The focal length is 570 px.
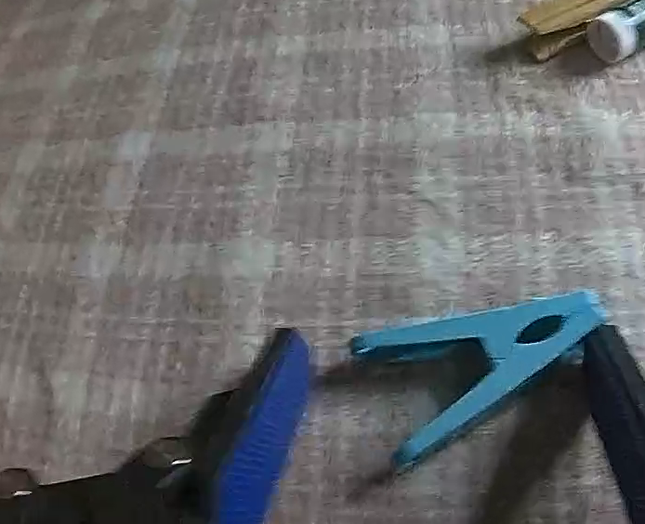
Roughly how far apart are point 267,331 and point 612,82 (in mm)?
123

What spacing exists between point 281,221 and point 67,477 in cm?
9.0

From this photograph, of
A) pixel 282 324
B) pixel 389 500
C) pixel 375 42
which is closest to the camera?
pixel 389 500

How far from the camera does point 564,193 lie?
0.447 ft

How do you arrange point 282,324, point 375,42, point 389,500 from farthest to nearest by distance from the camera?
1. point 375,42
2. point 282,324
3. point 389,500

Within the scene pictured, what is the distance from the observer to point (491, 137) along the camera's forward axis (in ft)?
0.489

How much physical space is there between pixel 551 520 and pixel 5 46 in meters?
0.283

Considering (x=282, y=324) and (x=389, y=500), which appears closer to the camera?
(x=389, y=500)

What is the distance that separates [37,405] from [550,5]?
192 mm

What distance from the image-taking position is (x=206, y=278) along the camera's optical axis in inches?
5.86

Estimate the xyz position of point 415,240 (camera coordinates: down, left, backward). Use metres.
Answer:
(-0.005, -0.023, -0.140)

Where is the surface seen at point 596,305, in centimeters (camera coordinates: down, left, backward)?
(1.1, -5.8, -11.4)

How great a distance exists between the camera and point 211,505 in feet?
0.254

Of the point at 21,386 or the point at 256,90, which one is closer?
the point at 21,386

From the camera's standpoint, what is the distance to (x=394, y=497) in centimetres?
11.4

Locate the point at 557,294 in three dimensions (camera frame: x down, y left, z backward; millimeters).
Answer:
(9, -54, -125)

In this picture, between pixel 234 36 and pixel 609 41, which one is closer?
pixel 609 41

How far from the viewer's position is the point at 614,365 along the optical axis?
95mm

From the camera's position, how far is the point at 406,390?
0.407 feet

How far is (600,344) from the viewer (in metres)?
0.103

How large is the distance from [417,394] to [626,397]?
0.048 m

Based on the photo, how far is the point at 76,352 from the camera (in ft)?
0.483

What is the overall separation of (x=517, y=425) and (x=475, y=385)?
13 millimetres
